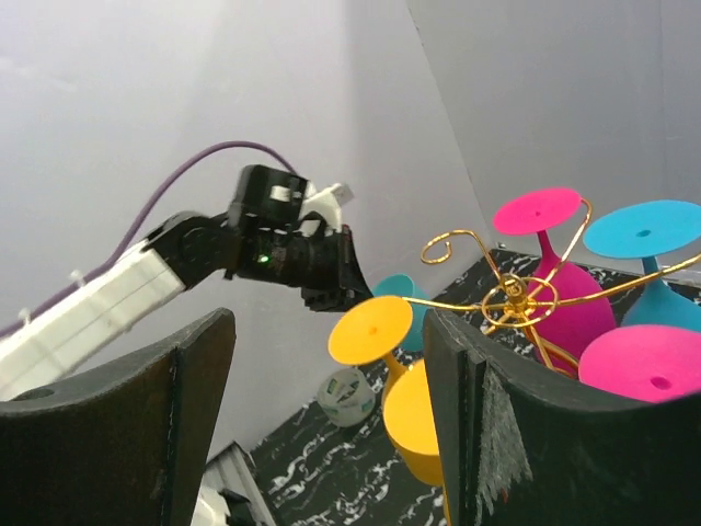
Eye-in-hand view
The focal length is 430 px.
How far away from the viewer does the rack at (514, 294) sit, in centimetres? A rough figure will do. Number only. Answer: 32
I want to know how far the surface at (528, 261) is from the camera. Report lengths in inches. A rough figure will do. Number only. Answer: 36
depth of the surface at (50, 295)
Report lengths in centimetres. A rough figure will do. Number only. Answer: 65
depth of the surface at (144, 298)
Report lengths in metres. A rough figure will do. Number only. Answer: 0.40
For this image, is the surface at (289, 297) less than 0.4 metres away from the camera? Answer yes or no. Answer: no
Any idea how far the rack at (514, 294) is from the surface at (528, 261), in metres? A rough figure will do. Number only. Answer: 0.66
